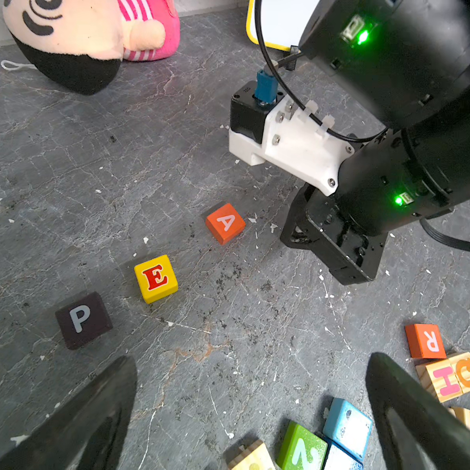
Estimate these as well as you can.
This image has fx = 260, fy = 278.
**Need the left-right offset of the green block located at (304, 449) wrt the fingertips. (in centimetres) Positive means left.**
-4

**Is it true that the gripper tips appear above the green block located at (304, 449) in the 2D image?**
yes

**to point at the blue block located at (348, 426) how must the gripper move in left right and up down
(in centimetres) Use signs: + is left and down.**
(-8, 14)

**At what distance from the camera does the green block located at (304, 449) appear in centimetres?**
20

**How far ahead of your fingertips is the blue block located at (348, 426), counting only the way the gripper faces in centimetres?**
6

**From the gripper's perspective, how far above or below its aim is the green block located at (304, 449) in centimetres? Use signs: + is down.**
14

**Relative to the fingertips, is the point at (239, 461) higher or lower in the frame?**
lower

